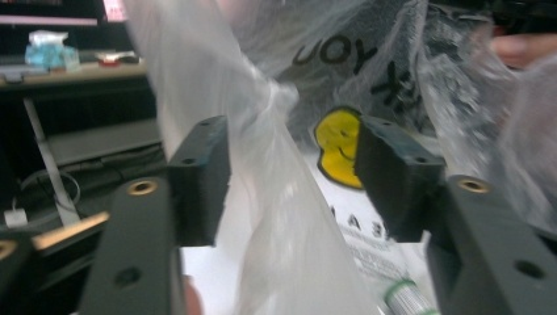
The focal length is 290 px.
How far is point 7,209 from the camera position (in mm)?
1323

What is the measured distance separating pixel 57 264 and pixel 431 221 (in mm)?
97

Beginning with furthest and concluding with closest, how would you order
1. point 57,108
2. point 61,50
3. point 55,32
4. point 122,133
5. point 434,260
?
point 122,133 > point 57,108 > point 55,32 > point 61,50 > point 434,260

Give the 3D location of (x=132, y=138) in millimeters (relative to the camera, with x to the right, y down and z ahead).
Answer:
(-832, -111, 1610)

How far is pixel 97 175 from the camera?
151.6 cm

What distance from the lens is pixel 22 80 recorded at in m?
0.847

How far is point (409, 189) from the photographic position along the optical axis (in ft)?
0.269

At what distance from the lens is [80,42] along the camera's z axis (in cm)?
129.4

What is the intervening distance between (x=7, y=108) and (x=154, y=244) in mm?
1652

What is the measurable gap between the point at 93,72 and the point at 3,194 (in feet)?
2.783

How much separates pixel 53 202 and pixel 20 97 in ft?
2.798

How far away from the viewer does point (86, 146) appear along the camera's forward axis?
1.458m

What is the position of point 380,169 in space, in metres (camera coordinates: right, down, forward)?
(0.035, 0.004, 0.098)

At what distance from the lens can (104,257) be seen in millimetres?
54

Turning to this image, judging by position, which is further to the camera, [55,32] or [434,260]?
[55,32]

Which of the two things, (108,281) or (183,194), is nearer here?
(108,281)

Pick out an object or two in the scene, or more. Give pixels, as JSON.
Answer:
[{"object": "marker", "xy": [406, 298]}]

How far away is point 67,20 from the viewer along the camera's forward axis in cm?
120.0
